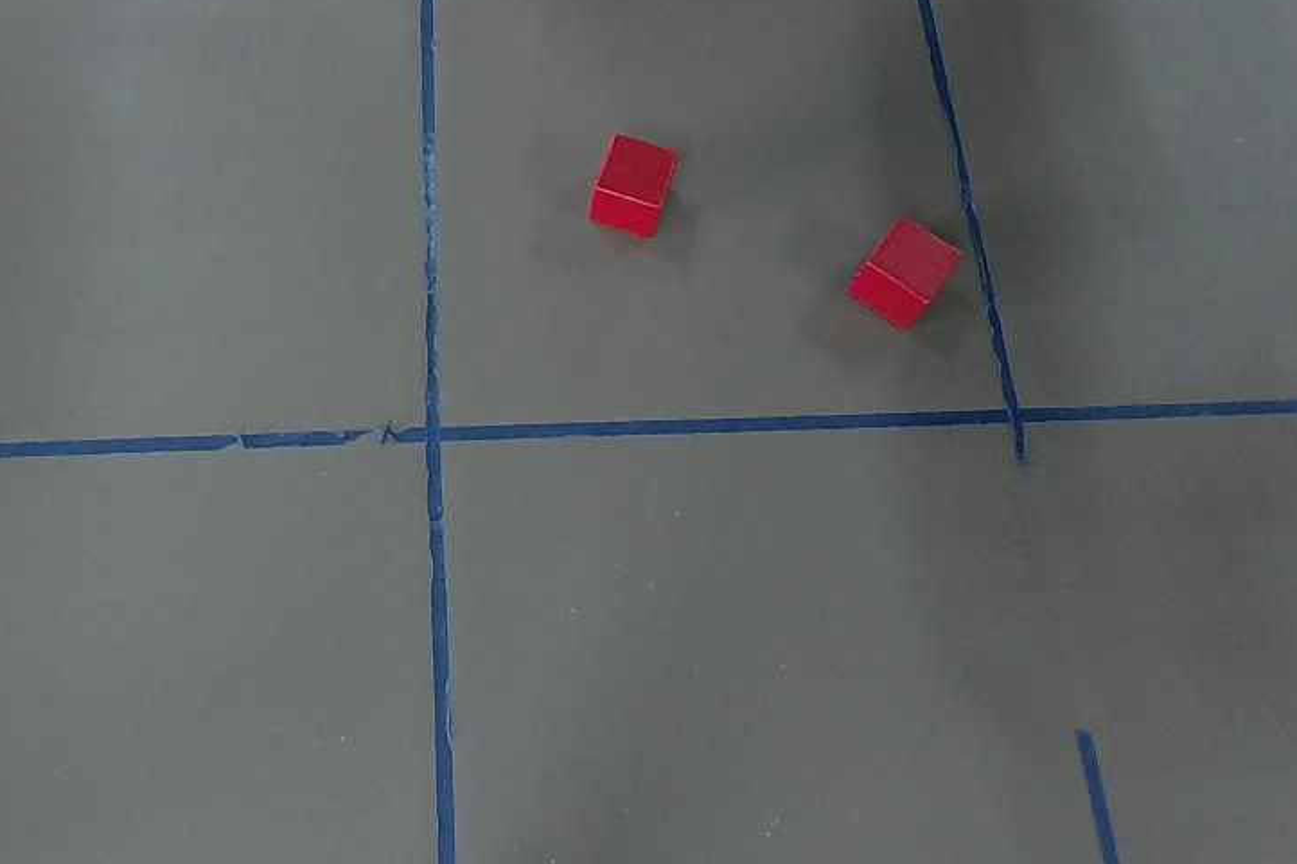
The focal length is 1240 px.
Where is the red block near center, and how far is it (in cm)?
(633, 187), 86.3 cm
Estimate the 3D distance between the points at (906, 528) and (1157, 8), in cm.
50.5
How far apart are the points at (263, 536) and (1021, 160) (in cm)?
62.3
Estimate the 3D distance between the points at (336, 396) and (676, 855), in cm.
35.7
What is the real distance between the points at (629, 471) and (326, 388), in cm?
21.3
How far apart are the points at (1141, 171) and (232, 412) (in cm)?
69.9
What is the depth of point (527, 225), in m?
0.904
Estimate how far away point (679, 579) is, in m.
0.806
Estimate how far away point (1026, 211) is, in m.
0.928
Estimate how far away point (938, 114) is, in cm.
96.1
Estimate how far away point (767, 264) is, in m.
0.900
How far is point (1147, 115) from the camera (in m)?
0.965
